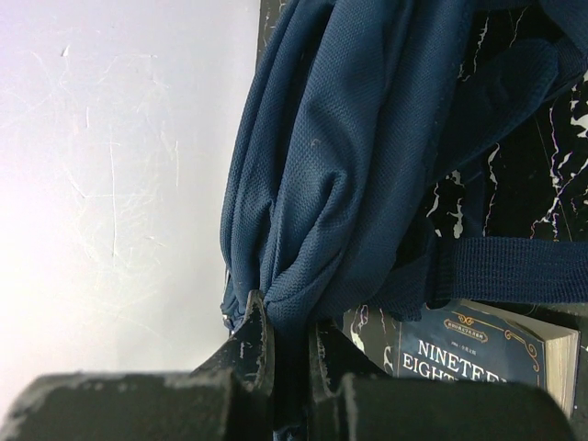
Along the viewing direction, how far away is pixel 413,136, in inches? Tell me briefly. From the lens, pixel 413,136 is about 4.7in away.
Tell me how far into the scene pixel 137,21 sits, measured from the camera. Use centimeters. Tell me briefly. In this image, the depth of pixel 137,21 is roughly 52.2cm.
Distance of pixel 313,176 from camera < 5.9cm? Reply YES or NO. NO.
